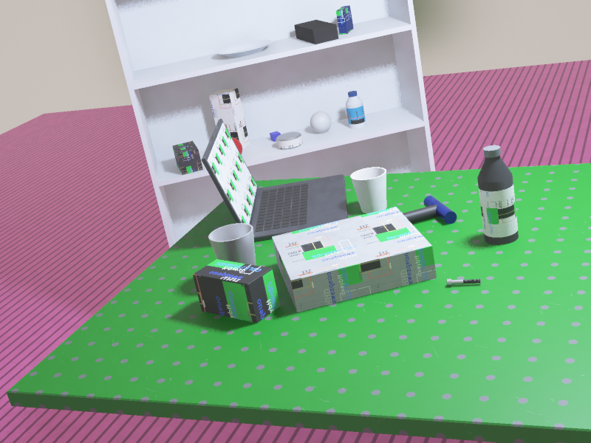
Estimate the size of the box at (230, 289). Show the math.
Real size ≈ 15.2 cm
Endpoints: (195, 284), (278, 297)
Apparent size = sqrt((278 - 195)^2 + (297 - 284)^2) = 84 px
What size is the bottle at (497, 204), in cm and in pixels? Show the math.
Real size ≈ 18.2 cm
Endpoints: (491, 145), (502, 243)
Apparent size = sqrt((502 - 491)^2 + (243 - 145)^2) = 99 px
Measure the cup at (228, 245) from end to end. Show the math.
Real size ≈ 7.6 cm
Endpoints: (212, 247), (253, 243)
Apparent size = sqrt((253 - 212)^2 + (247 - 243)^2) = 41 px
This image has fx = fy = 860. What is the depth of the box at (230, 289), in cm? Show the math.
Depth = focal length * real size / apparent size = 860 * 15.2 / 84 = 155.6 cm
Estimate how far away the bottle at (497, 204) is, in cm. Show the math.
Depth = focal length * real size / apparent size = 860 * 18.2 / 99 = 158.1 cm
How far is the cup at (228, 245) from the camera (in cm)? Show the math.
Depth = focal length * real size / apparent size = 860 * 7.6 / 41 = 159.4 cm
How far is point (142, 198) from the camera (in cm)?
474.2
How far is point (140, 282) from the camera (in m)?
1.713
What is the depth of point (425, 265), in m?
1.476
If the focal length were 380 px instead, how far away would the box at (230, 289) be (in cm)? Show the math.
Depth = focal length * real size / apparent size = 380 * 15.2 / 84 = 68.8 cm
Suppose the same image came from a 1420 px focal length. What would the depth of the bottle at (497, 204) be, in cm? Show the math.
Depth = focal length * real size / apparent size = 1420 * 18.2 / 99 = 261.1 cm
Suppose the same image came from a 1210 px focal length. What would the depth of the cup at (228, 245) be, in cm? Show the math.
Depth = focal length * real size / apparent size = 1210 * 7.6 / 41 = 224.3 cm
